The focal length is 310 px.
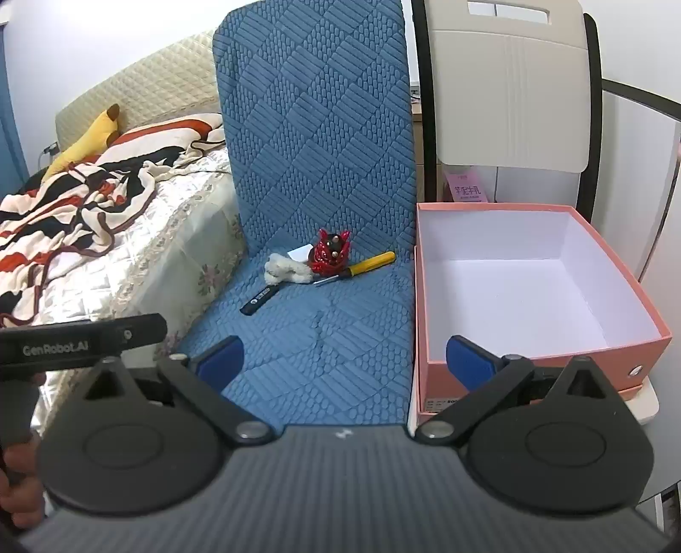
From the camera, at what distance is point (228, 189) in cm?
63.8

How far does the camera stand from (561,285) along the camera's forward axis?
467mm

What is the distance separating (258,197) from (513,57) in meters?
0.541

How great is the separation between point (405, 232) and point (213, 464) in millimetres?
546

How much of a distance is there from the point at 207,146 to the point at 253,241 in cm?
43.9

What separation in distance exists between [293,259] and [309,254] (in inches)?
1.42

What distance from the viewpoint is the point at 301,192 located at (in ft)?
1.903

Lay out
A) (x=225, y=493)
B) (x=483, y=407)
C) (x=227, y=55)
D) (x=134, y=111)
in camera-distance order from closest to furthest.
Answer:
(x=225, y=493)
(x=483, y=407)
(x=227, y=55)
(x=134, y=111)

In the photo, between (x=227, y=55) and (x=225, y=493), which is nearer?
(x=225, y=493)

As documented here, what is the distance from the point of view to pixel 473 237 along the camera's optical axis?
1.756ft

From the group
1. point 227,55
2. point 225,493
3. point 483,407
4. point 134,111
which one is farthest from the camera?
point 134,111

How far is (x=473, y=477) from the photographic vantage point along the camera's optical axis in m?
0.042

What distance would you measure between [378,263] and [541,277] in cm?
31.1

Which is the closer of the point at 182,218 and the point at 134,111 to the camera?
the point at 182,218

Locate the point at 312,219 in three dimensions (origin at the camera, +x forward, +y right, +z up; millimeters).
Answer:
(605, -72, 88)

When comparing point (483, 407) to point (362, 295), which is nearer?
point (483, 407)

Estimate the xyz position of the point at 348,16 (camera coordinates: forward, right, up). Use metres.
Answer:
(0.389, -0.001, 0.403)

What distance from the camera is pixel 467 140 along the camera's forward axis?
464 millimetres

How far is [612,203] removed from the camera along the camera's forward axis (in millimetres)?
450

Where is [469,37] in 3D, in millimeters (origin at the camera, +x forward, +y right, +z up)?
(371, 191, 361)

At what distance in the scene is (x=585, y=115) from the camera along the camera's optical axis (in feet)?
1.251

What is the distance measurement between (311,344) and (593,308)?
0.460 m

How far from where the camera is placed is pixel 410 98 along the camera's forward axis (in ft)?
1.457
